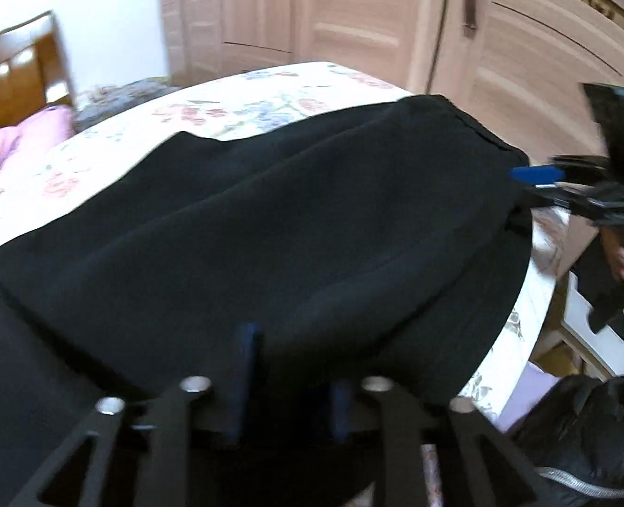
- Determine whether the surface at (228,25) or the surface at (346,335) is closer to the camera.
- the surface at (346,335)
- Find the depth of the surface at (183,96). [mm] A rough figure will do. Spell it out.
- three hundred ninety millimetres
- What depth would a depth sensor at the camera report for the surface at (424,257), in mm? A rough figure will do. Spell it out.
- one hundred sixty-nine millimetres
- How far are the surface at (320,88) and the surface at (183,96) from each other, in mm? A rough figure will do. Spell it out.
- two hundred twenty-six millimetres
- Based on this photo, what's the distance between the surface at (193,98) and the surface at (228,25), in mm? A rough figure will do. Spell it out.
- six hundred seventy-nine millimetres
